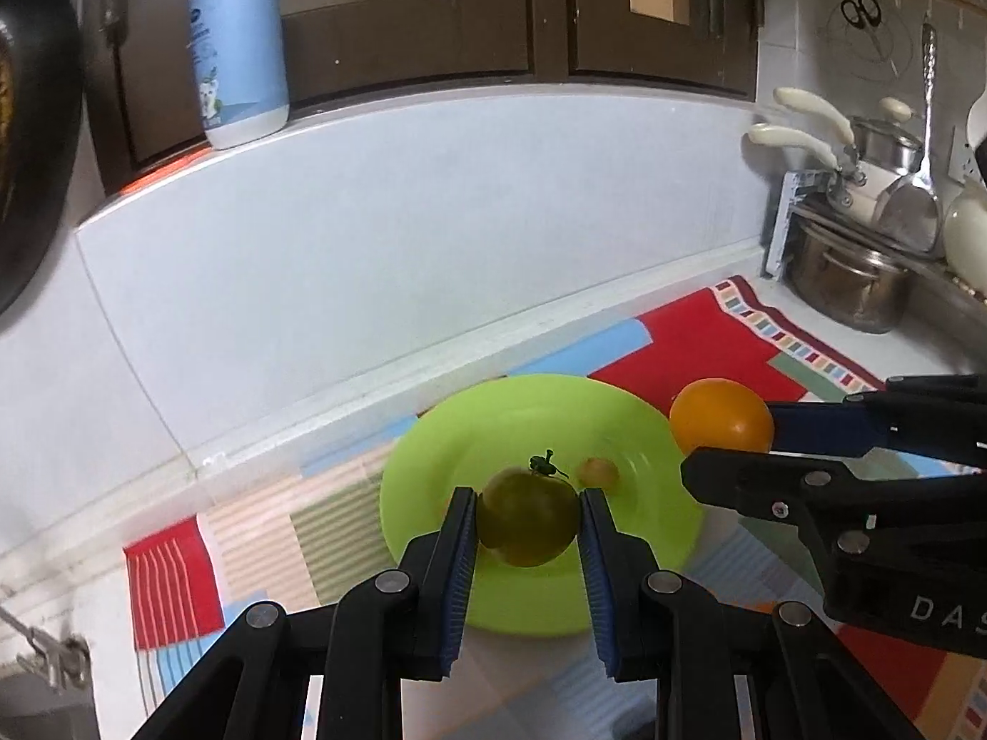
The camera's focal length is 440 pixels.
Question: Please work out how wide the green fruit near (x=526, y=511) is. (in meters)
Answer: 0.027m.

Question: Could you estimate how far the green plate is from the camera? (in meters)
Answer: 0.340m.

